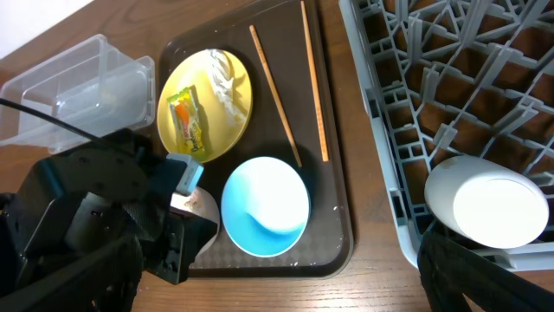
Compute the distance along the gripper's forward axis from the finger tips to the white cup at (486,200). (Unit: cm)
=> About 9.8 cm
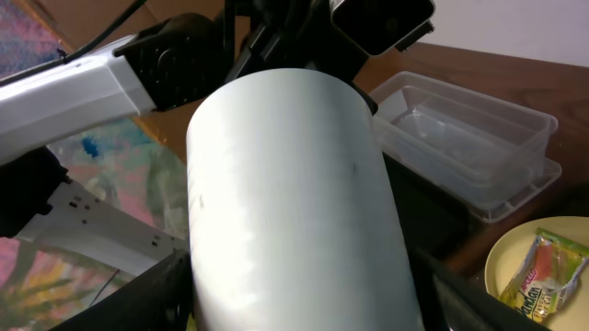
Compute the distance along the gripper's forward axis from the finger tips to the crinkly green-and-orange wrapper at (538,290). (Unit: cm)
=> About 17.8 cm
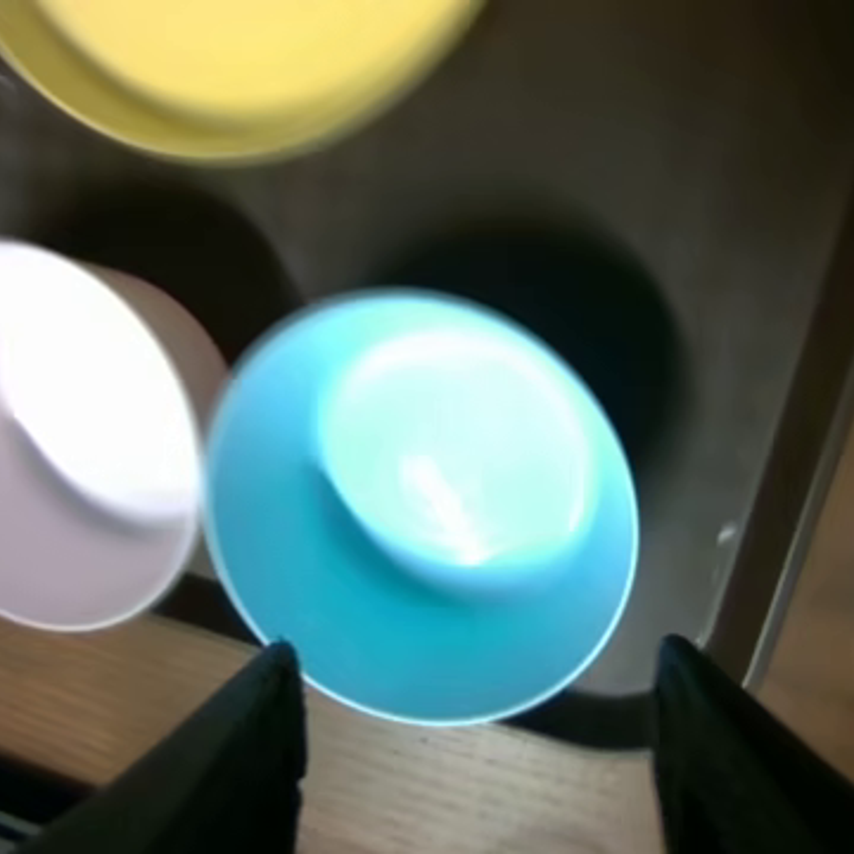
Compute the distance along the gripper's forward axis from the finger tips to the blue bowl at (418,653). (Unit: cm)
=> About 10.0 cm
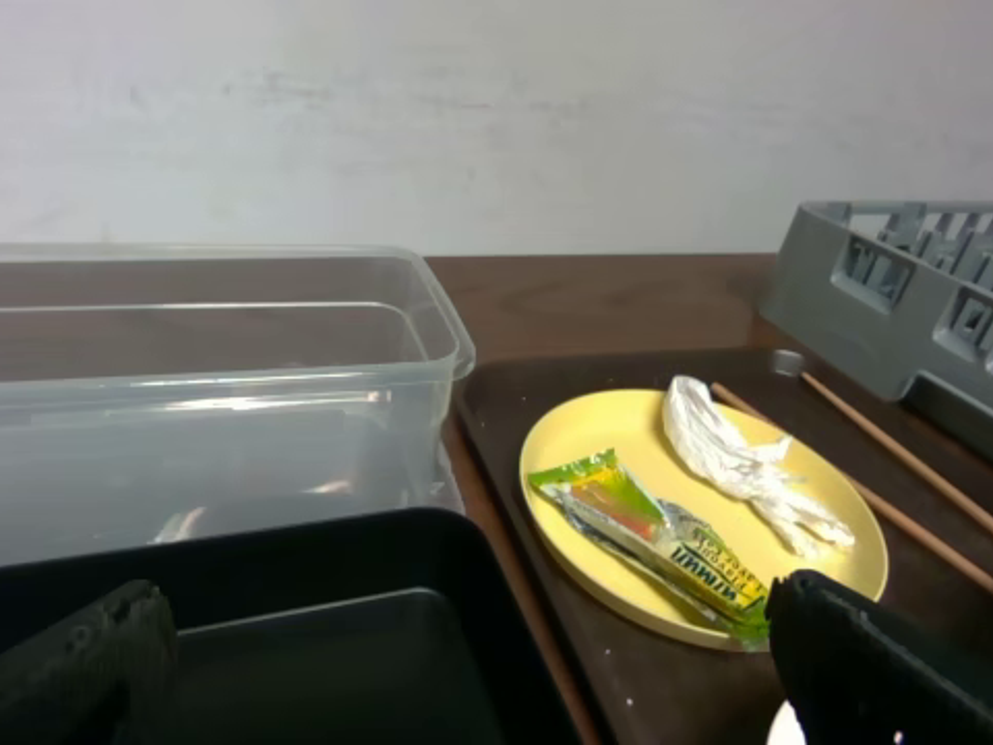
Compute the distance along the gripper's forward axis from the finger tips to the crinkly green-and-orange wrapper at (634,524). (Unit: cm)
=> About 19.4 cm
